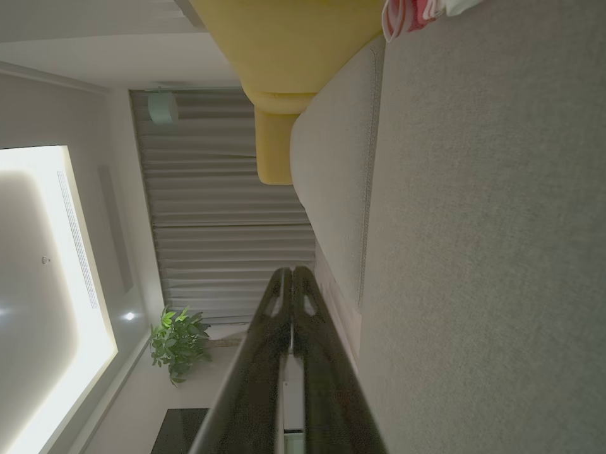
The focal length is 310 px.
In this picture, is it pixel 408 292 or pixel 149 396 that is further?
pixel 149 396

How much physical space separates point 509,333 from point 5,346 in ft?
10.37

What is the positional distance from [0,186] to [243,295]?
8.831 ft

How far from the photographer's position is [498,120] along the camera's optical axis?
0.17 meters

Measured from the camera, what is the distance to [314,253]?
4021 millimetres

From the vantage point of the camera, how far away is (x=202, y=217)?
12.335 feet

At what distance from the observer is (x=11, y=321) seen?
2.18 m

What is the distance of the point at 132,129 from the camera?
11.006 ft

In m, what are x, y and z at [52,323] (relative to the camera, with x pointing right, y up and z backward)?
(-2.274, -0.869, -2.630)

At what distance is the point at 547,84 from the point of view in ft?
0.47

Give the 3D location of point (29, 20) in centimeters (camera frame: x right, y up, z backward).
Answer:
(-136.4, 103.9, -151.1)

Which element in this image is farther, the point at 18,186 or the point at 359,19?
the point at 18,186

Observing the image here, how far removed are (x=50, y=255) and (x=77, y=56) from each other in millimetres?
1739

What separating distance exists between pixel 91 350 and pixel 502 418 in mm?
3968

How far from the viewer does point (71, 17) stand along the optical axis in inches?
60.14

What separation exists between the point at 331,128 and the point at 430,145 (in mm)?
553

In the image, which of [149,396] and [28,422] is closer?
[28,422]

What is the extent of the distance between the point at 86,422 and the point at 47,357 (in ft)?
2.30

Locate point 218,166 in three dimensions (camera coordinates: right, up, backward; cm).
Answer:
(-98.6, 69.5, -364.0)

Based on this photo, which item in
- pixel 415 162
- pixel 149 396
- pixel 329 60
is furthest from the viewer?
pixel 149 396

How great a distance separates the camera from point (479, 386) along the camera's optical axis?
0.590 feet

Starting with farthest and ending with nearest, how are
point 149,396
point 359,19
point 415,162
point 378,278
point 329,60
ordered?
1. point 149,396
2. point 329,60
3. point 359,19
4. point 378,278
5. point 415,162

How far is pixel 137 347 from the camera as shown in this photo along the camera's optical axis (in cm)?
362.7
